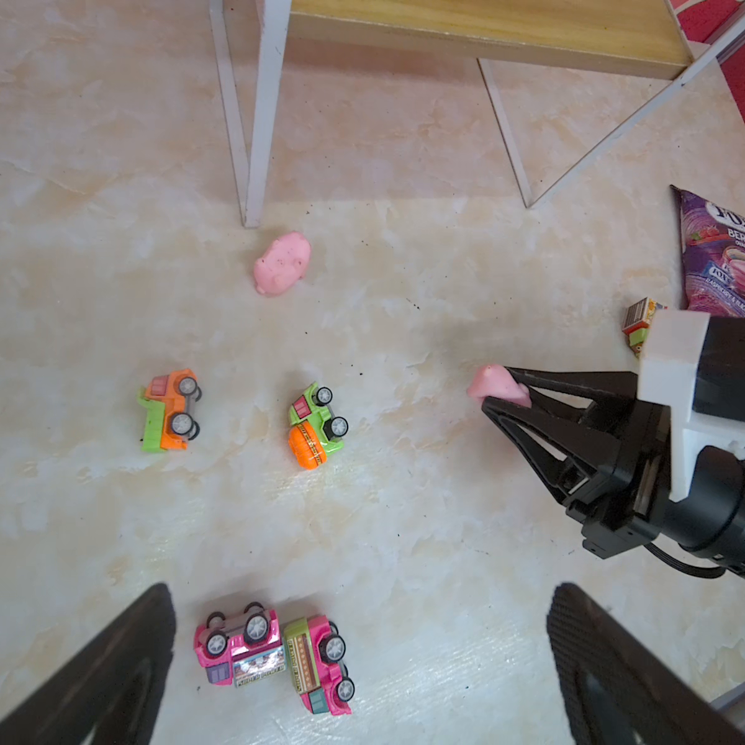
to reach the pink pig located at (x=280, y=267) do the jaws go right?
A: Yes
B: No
B: No
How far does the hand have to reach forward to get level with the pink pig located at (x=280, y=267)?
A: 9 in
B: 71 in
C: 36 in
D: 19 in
A: 9 in
